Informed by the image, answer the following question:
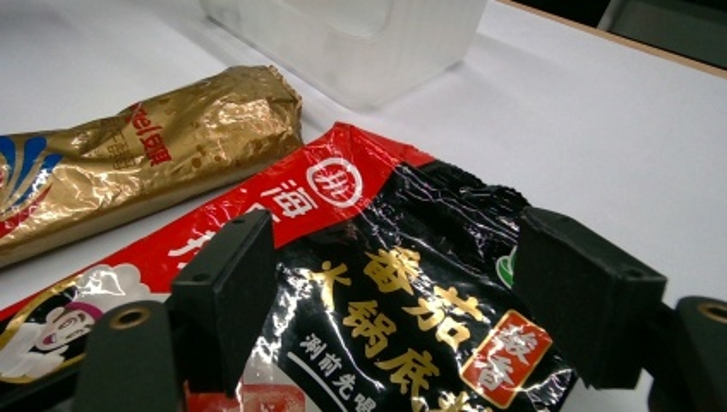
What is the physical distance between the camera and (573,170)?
224mm

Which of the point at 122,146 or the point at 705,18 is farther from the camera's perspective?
the point at 705,18

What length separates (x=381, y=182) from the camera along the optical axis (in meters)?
0.168

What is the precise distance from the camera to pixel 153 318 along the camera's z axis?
6.0 cm

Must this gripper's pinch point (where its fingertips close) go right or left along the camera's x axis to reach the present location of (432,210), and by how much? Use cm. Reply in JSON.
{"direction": "right", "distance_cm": 2.1}

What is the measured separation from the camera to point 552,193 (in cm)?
21.1

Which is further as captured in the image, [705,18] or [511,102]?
[705,18]

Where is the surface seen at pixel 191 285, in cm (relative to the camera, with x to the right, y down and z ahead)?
(-2.9, 1.4, 6.3)

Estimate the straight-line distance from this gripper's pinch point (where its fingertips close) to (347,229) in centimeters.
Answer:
4.4

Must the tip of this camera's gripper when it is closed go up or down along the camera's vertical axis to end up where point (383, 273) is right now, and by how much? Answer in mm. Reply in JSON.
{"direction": "down", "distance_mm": 19}

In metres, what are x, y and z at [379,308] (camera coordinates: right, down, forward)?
(0.006, 0.036, 0.130)

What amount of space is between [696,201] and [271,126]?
9.65 inches

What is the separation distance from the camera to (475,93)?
0.906 feet

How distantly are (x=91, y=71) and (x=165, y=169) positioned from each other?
6.40 inches

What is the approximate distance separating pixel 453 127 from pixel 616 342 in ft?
0.641

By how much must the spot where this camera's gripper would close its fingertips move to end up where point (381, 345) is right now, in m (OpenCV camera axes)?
(-0.003, 0.039, 0.008)

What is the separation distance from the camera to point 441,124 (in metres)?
0.248

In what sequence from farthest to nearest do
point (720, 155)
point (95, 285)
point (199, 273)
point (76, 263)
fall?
point (720, 155)
point (76, 263)
point (95, 285)
point (199, 273)

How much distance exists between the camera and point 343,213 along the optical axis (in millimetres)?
160

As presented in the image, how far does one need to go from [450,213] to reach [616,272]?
9.1cm

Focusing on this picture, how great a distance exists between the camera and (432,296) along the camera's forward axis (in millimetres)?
138

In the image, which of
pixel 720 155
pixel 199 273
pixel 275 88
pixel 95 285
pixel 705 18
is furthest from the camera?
pixel 705 18

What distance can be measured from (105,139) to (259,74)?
9.0 centimetres

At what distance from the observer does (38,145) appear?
16.7cm

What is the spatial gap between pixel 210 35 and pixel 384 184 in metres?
0.246

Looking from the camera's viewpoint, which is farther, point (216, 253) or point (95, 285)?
point (95, 285)

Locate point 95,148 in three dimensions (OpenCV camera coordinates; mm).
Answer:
(-124, -27, 172)
